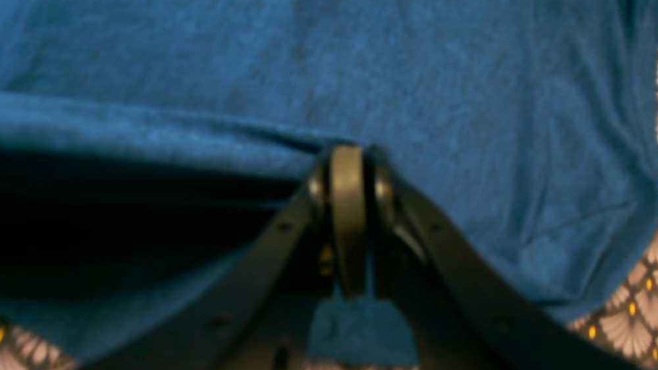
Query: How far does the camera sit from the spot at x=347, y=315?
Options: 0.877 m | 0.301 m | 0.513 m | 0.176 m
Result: 0.176 m
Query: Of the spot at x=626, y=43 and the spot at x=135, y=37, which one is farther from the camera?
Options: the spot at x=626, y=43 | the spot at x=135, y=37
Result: the spot at x=626, y=43
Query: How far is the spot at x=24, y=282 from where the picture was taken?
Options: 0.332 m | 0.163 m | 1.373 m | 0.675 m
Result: 0.163 m
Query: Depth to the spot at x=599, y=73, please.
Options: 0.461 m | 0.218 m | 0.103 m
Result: 0.218 m
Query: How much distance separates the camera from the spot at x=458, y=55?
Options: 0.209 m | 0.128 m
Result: 0.209 m
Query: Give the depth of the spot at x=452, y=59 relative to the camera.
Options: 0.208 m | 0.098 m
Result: 0.208 m
